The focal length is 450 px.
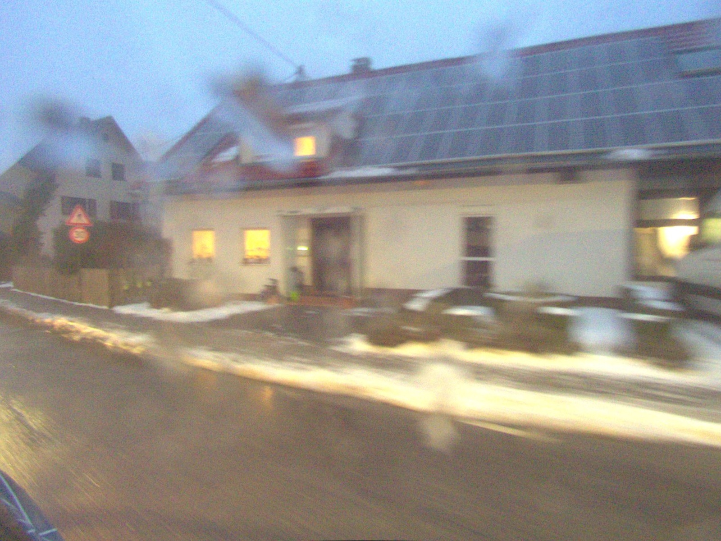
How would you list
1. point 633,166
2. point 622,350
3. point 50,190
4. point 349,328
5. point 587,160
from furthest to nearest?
point 50,190 → point 587,160 → point 633,166 → point 349,328 → point 622,350

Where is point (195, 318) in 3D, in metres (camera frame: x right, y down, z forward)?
(-4.16, 1.19, 11.45)

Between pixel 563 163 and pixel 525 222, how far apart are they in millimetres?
1665

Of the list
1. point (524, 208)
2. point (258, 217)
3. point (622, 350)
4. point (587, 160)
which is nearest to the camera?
point (622, 350)

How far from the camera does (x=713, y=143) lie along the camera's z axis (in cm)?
938

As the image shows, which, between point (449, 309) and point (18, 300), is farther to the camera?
point (18, 300)

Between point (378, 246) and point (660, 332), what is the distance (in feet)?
27.1

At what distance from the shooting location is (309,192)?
1395 cm

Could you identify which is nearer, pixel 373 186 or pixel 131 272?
pixel 373 186

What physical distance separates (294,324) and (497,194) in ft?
20.5

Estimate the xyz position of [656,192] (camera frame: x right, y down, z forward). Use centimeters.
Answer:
(687, -176, 1030)

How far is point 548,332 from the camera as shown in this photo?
230 inches

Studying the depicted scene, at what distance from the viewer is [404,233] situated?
42.1ft

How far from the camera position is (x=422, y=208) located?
41.3ft

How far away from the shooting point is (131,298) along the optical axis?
15153mm

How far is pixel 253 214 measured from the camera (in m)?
14.8

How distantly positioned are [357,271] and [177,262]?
282 inches

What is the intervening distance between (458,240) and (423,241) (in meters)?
0.98

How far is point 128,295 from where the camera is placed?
49.6ft

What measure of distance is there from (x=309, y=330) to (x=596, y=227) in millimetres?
7386

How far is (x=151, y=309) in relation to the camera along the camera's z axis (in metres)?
13.6

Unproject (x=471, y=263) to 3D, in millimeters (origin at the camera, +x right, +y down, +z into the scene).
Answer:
(3096, -199, 12498)

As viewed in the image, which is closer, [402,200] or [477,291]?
[477,291]
